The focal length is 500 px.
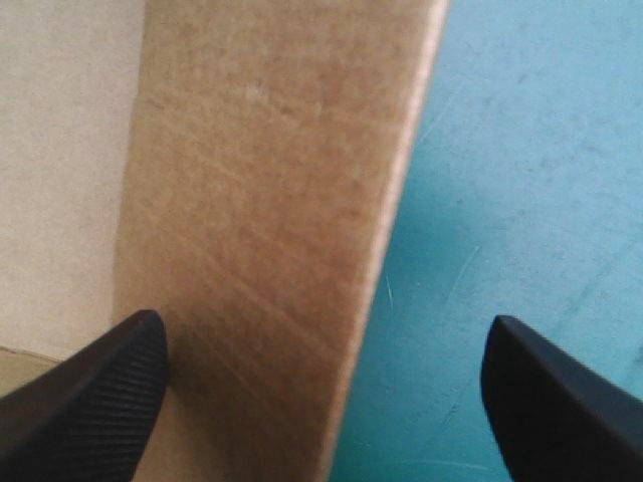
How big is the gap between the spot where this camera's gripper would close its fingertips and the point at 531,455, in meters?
0.049

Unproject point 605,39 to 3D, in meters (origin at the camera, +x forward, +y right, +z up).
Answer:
(0.167, 0.095, 0.059)

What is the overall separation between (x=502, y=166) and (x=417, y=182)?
3.0 centimetres

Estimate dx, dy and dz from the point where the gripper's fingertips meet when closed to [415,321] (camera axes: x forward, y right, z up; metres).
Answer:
(0.069, 0.035, -0.008)

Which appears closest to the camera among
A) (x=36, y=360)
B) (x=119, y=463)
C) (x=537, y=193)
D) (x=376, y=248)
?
(x=376, y=248)

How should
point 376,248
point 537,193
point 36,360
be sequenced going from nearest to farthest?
point 376,248, point 537,193, point 36,360

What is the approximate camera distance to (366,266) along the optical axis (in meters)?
0.078

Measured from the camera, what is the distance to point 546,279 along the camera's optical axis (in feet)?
0.600

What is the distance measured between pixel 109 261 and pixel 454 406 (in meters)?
0.148

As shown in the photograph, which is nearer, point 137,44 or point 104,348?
point 104,348

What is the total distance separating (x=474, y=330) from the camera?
189mm

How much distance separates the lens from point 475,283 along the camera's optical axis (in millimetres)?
186

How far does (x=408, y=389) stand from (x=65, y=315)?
0.468ft

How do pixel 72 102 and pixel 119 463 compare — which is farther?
pixel 72 102

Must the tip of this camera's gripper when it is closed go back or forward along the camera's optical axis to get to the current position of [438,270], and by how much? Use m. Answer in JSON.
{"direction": "forward", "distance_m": 0.064}

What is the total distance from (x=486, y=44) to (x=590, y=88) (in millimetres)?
38

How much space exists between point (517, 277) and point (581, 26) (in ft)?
0.291

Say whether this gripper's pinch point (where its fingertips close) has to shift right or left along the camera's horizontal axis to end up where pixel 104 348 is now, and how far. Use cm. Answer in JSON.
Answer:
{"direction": "left", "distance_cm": 4.3}

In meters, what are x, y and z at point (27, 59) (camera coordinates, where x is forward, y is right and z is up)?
(0.190, -0.111, 0.060)

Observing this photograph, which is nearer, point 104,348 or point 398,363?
point 104,348

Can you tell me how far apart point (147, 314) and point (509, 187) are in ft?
0.425

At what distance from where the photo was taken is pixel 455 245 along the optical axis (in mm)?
184

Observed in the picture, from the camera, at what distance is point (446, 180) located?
0.593 ft

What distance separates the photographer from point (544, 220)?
0.179 metres

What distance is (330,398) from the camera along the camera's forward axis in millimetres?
84

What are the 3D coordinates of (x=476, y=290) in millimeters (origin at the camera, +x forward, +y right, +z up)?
(186, 58, -27)

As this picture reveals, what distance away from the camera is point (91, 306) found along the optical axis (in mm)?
205
